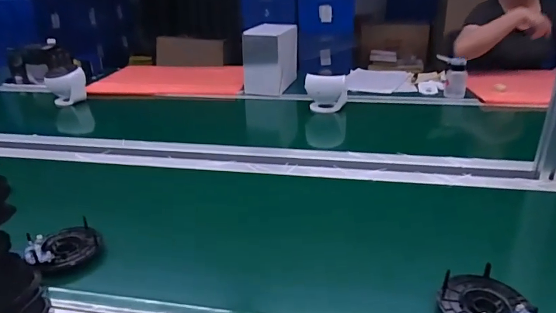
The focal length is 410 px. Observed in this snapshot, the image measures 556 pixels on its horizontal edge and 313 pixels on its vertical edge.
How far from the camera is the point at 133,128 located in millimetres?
1486

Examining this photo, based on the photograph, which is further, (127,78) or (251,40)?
(127,78)

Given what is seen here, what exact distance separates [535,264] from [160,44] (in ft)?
8.18

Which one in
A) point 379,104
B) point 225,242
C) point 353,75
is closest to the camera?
point 225,242

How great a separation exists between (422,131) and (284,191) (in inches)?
23.49

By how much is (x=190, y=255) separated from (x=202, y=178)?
0.18 m

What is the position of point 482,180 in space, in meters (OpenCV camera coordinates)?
(0.389, 0.045, 0.779)

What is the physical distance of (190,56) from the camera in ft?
9.09

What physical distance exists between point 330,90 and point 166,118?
2.265ft

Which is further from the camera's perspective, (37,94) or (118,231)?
(37,94)

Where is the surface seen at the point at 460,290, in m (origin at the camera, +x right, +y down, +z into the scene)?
(0.222, 0.163, 0.496)

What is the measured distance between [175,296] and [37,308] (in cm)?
43.2

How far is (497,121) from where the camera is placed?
1472mm

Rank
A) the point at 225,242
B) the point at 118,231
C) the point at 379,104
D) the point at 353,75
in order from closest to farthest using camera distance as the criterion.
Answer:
the point at 118,231 < the point at 225,242 < the point at 379,104 < the point at 353,75

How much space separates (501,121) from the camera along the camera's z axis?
146.3cm

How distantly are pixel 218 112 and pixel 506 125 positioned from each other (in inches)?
41.94

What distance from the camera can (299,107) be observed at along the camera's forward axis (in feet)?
5.18

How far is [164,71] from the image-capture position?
1656 mm

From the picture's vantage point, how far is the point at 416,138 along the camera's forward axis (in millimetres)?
1356

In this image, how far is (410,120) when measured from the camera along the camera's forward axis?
133.7 centimetres

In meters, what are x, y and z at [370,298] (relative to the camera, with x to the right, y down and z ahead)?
(0.214, 0.329, 0.946)

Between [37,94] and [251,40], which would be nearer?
[251,40]

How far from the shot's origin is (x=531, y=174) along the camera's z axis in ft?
2.58
